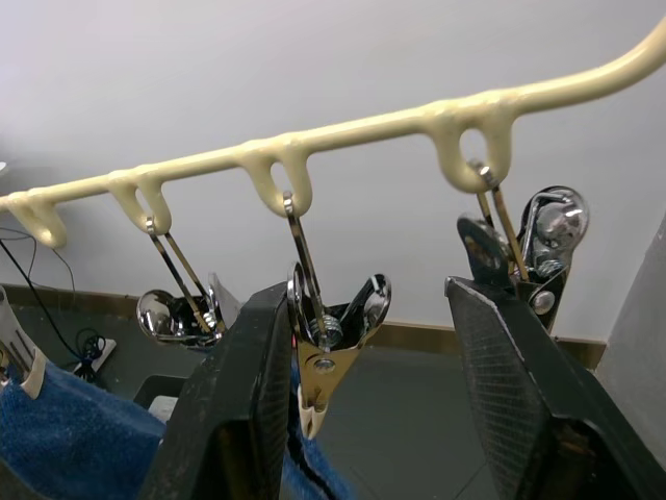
[INFO] the spot at (508, 330)–the spot at (516, 375) distance (centimeters): 0.8
[INFO] direct distance the spot at (283, 374)–the spot at (440, 149) (centimeters): 6.4
[INFO] distance from the spot at (536, 394) to the spot at (279, 329) (centimeters): 4.8
[INFO] depth reading for the spot at (283, 374) (centimeters): 8.4
